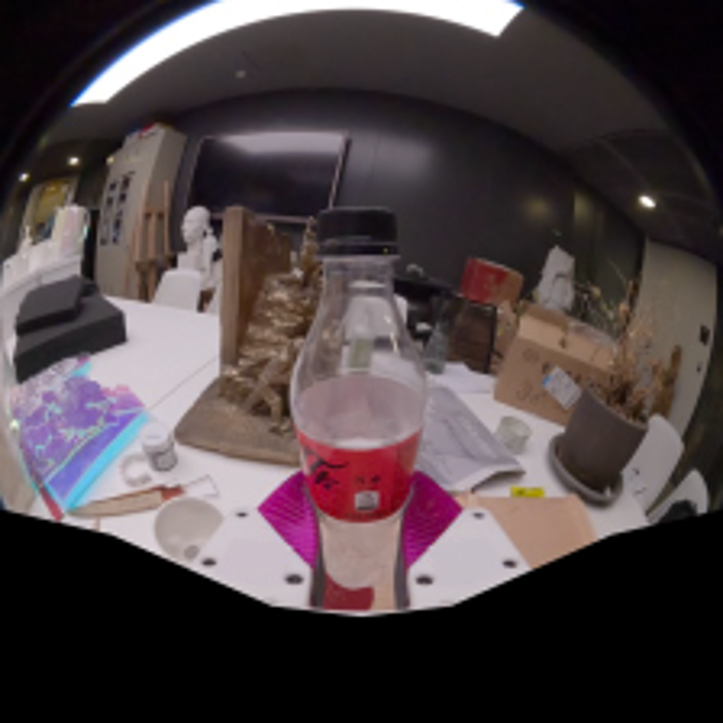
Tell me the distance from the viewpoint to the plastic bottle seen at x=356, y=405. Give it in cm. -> About 8.6 centimeters.
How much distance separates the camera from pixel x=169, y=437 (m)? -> About 0.341 meters.
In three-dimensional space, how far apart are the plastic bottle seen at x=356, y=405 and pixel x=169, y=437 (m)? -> About 0.402 meters.
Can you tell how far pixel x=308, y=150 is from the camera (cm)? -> About 181.7 centimeters.
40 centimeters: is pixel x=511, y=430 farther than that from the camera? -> Yes.
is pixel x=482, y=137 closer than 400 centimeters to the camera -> Yes.
